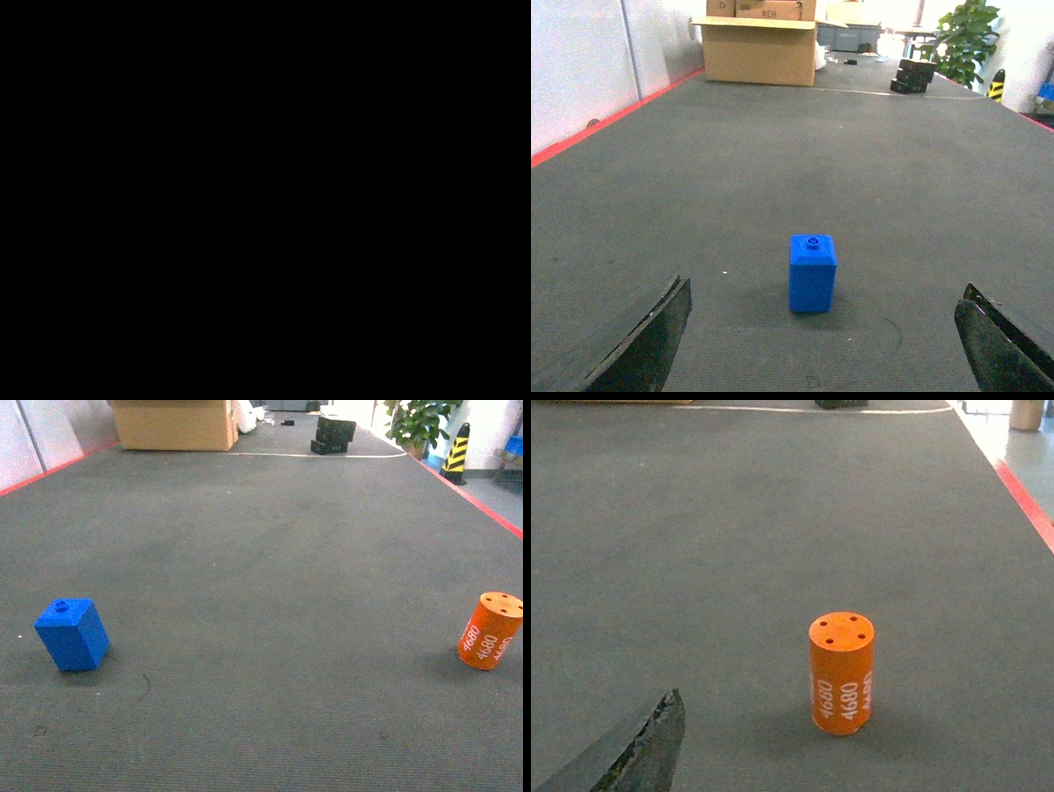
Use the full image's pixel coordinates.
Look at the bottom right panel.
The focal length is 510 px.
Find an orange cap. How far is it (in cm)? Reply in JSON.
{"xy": [842, 672], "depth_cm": 34.3}
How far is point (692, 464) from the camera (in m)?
0.948
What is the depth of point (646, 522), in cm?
71.0
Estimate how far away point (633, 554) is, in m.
0.627
